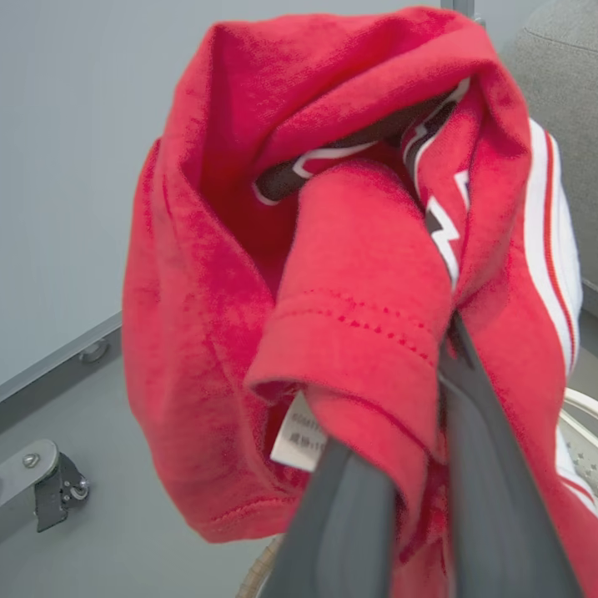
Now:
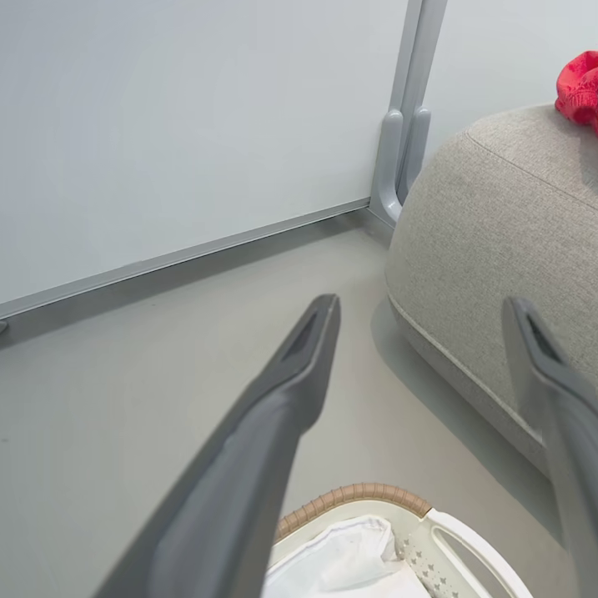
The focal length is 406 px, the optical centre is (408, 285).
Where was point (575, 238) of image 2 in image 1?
out of view
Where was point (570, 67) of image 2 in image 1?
out of view
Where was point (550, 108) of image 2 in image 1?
out of view
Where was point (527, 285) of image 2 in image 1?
out of view
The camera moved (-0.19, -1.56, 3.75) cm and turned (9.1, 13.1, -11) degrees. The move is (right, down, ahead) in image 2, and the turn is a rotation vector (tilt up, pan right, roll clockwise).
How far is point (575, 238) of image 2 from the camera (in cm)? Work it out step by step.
Match in image 1: out of view, so can't triangulate
Depth: about 32.7 cm
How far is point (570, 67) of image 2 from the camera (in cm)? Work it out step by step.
Match in image 1: out of view, so can't triangulate
Depth: about 40.8 cm
